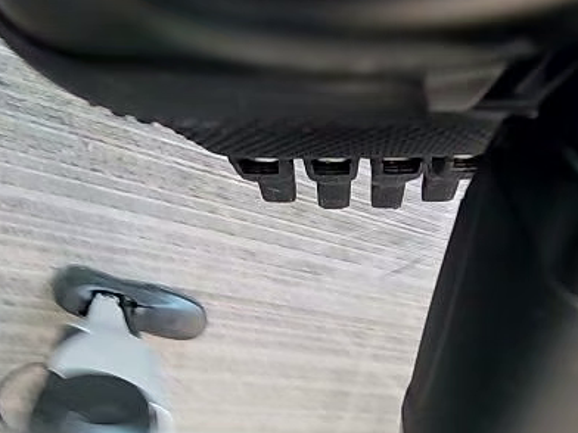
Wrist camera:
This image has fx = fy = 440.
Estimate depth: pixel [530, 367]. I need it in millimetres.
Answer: roughly 45 mm
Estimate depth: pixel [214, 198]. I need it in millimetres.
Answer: roughly 644 mm
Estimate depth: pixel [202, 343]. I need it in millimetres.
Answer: roughly 682 mm
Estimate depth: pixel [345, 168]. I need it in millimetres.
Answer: roughly 111 mm
